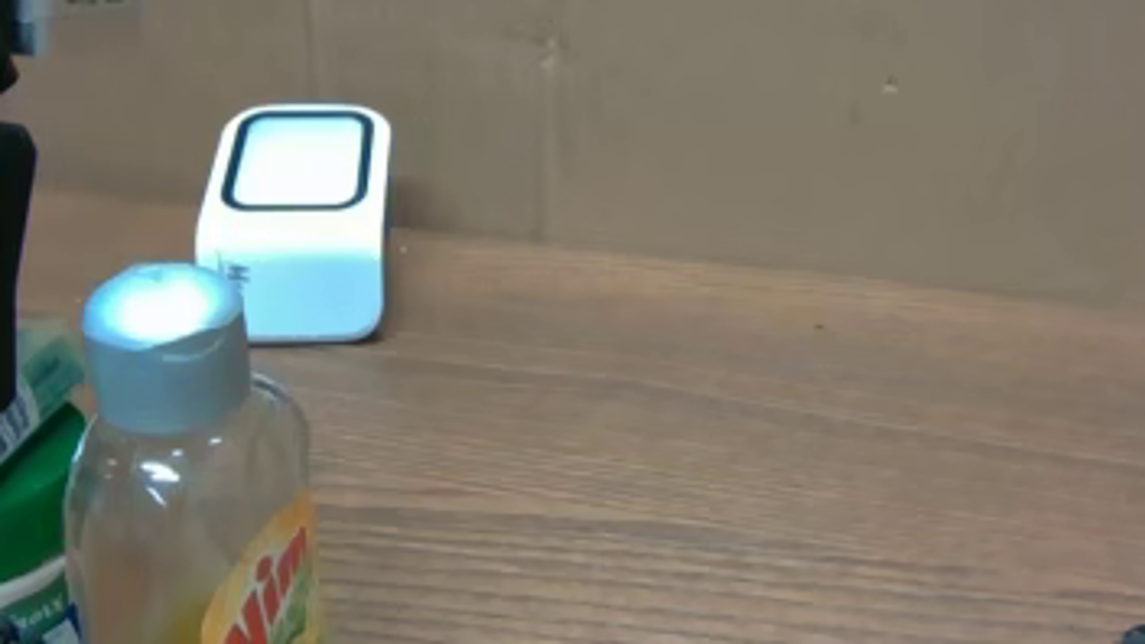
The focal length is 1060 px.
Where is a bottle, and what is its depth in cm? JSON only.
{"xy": [190, 515], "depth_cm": 21.5}
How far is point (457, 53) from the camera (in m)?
0.62
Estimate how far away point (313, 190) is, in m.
0.53
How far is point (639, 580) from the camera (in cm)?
37.8
